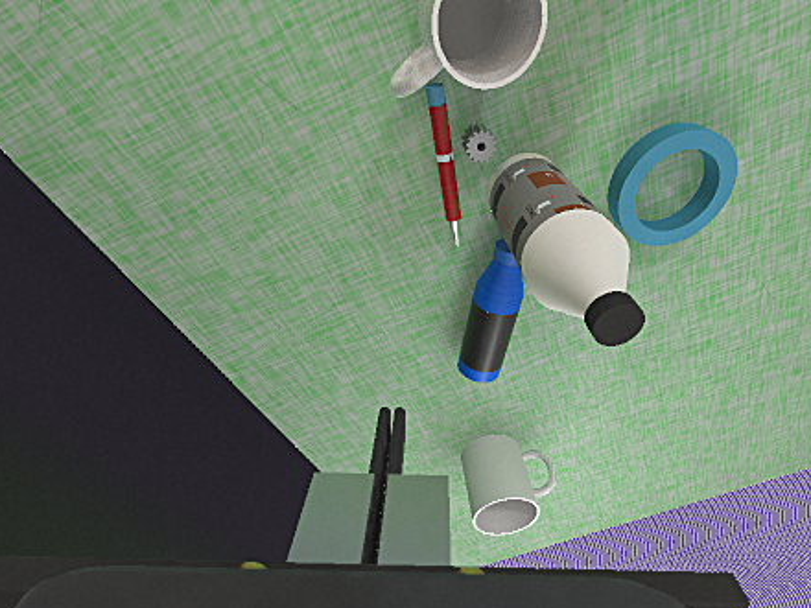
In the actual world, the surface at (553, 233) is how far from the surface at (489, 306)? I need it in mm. Around 157 millimeters
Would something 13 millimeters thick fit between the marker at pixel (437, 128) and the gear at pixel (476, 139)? No
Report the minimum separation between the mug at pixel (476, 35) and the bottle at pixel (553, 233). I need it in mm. Around 82 millimeters
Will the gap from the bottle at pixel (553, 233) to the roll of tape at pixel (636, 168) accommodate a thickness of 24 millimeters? Yes
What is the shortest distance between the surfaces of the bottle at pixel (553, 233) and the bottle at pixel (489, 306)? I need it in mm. Around 10 millimeters
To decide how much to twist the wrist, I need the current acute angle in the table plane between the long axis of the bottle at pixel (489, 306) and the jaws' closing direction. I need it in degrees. Around 83 deg
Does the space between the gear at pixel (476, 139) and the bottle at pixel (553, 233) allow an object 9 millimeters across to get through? Yes
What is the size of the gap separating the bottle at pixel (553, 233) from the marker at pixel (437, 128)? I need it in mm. Around 26 millimeters
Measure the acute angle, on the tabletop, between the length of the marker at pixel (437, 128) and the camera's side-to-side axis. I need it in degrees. Around 79 deg
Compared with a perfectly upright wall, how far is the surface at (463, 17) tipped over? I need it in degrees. Around 90 deg
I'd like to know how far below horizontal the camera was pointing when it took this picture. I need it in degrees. Around 56 deg
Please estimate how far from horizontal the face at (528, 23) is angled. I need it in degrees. Around 90 deg
